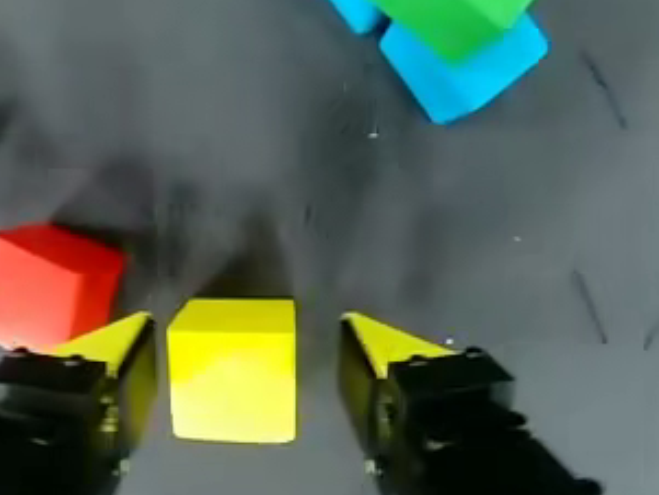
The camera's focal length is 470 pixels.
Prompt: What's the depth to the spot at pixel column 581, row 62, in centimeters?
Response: 13.1 centimeters

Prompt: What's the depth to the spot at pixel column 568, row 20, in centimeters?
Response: 12.9 centimeters

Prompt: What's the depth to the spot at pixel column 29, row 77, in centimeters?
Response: 11.7 centimeters

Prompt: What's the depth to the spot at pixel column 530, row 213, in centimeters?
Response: 13.7 centimeters

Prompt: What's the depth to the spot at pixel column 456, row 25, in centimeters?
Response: 7.8 centimeters

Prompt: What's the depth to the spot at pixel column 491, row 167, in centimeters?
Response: 13.3 centimeters

